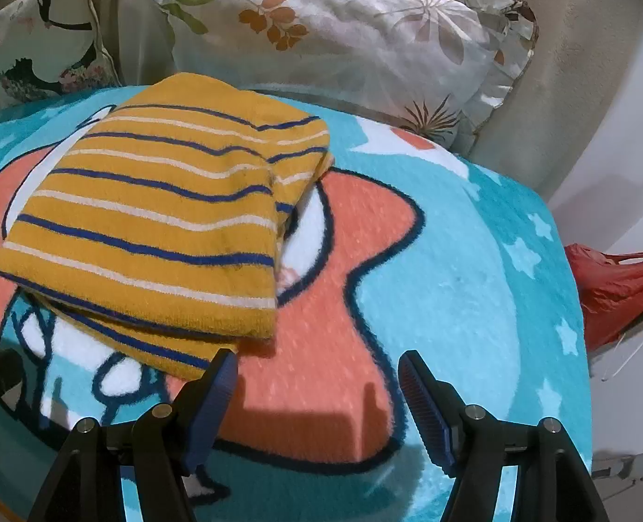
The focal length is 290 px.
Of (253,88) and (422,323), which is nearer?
(422,323)

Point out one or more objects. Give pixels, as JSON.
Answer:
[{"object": "red plastic bag", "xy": [621, 288]}]

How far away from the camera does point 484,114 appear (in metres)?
0.303

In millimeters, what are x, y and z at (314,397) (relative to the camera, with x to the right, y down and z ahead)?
(-4, 77, 150)

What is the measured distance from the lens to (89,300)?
113 millimetres

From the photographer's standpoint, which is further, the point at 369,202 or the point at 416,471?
the point at 369,202

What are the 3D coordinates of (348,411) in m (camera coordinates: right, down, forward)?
(0.016, 0.087, 0.148)

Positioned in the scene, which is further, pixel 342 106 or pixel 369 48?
pixel 342 106

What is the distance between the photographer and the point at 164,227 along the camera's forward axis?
0.143 m

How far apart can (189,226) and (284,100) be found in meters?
0.253

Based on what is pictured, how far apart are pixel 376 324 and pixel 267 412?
0.090 m

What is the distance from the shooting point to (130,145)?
15.6 centimetres

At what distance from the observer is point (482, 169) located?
0.358m

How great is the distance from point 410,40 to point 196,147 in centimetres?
25.8

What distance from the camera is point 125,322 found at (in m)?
0.127

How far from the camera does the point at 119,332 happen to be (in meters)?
0.126

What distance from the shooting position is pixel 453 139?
0.367 metres

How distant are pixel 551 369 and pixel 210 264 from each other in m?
0.304
